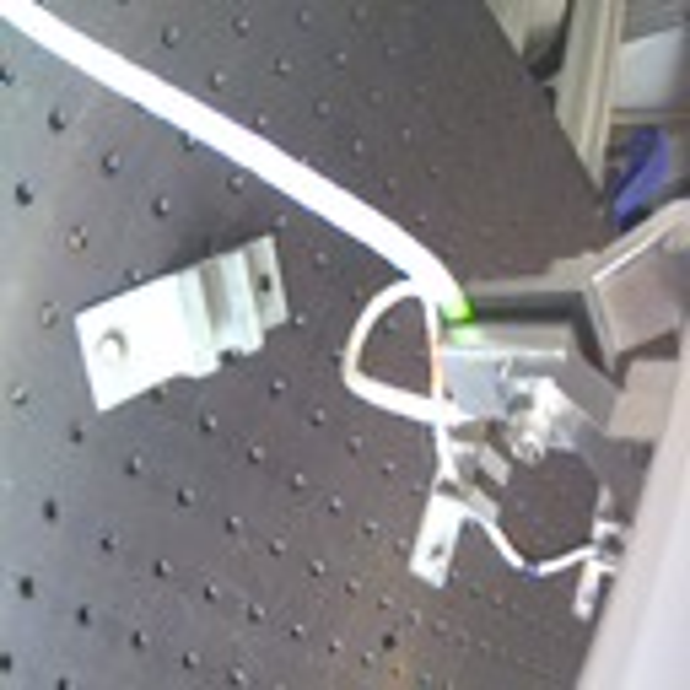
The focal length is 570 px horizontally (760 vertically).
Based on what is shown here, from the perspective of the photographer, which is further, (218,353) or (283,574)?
(283,574)

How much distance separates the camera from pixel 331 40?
0.871 feet

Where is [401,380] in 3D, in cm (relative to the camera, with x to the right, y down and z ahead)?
(3.1, 1.2, 29.6)

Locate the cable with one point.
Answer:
[299,180]

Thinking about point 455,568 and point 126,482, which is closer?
point 126,482

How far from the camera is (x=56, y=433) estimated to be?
0.638ft

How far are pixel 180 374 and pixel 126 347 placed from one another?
0.025m

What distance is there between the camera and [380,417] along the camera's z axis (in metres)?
0.287

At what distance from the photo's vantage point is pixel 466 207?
0.324 metres

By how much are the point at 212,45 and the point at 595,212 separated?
0.319 m

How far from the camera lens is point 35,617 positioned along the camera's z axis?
0.189 meters

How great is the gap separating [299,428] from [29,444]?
11.8 centimetres

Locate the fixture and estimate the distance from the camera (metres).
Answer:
(175, 320), 0.212 metres

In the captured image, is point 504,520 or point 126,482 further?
point 504,520

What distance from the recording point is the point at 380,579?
28.9 centimetres

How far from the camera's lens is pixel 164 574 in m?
0.221

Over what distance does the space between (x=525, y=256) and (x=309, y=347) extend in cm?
17.4

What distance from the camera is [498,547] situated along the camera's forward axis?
348mm

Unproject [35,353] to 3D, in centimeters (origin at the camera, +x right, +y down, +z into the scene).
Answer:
(-11.1, 0.1, 18.9)
